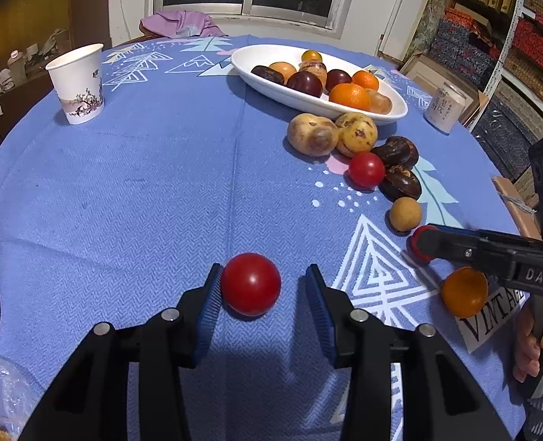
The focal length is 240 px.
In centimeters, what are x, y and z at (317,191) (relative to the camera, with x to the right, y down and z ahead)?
(3.6, -2.2, 18.0)

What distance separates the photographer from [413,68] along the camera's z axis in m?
1.10

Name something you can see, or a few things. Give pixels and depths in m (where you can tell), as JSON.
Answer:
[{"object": "red tomato", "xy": [251, 283], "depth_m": 0.102}, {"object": "white can", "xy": [442, 108], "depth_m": 0.308}, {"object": "white oval plate", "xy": [257, 54], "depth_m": 0.307}, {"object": "paper cup", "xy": [77, 83]}]

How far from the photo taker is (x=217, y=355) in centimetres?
10.2

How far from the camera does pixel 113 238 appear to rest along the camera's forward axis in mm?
127

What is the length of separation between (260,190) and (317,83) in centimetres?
15.0

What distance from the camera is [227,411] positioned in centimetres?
8.4

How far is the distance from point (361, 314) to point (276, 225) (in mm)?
88

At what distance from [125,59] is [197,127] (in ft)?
1.12

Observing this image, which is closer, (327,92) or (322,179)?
(322,179)

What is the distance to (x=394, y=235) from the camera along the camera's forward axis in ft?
0.55

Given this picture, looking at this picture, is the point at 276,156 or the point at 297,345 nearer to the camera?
the point at 297,345

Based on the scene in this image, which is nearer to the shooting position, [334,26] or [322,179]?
[322,179]

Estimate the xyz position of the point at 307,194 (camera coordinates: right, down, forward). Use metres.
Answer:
(0.027, -0.019, 0.176)

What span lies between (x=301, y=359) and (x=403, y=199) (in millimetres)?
135

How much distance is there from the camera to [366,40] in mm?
1103

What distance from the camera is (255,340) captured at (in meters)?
0.11

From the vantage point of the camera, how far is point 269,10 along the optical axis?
3.276ft
